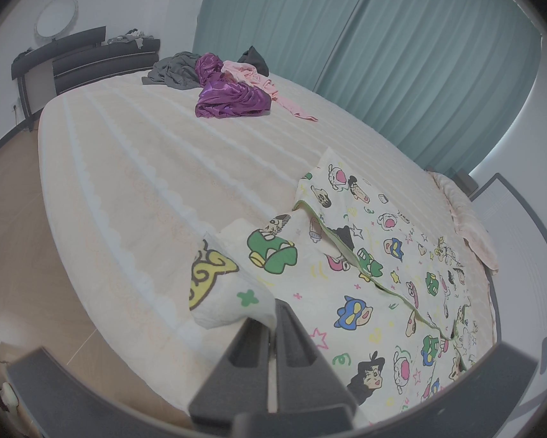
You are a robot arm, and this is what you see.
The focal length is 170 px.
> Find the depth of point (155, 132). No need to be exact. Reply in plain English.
It's roughly 225 millimetres from the lens.
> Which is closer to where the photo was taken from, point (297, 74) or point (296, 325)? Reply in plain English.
Point (296, 325) is the nearer one.
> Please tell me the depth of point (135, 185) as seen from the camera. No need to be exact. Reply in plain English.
I'd estimate 159 millimetres.
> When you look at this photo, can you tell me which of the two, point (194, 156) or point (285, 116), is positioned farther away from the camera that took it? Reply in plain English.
Point (285, 116), by depth.
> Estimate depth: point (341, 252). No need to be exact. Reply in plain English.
Around 196 millimetres.
